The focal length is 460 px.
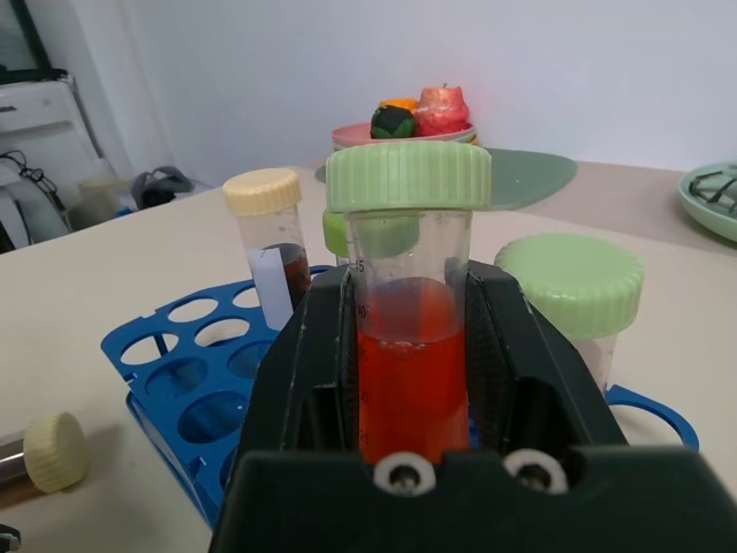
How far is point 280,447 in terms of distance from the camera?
0.213 ft

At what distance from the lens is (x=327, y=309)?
8.1 cm

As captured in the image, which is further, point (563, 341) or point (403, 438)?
point (403, 438)

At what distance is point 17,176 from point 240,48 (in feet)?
2.40

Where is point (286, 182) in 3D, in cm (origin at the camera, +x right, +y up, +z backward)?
(-3.4, 4.0, -19.5)

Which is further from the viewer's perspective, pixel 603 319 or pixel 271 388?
pixel 603 319

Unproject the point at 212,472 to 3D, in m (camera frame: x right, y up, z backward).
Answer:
(-0.050, -0.064, -0.147)

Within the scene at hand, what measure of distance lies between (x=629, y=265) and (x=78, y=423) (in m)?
0.24

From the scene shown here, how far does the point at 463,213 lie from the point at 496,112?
595 mm

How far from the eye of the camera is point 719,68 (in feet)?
1.44

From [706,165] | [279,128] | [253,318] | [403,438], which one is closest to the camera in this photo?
[403,438]

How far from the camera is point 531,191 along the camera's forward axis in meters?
0.49

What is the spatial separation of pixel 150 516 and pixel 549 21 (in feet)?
1.96

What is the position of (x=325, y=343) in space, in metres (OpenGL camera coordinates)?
(-0.006, -0.011, -0.072)

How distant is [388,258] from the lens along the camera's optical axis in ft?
0.28

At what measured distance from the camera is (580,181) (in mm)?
501

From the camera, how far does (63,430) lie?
20.7 centimetres

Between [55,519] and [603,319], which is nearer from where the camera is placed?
[603,319]

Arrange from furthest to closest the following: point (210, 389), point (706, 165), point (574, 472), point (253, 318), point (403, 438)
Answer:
point (706, 165), point (253, 318), point (210, 389), point (403, 438), point (574, 472)

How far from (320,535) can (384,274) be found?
47mm

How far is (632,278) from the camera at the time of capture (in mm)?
105

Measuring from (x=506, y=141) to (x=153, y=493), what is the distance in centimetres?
58.7

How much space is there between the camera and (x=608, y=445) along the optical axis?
64mm
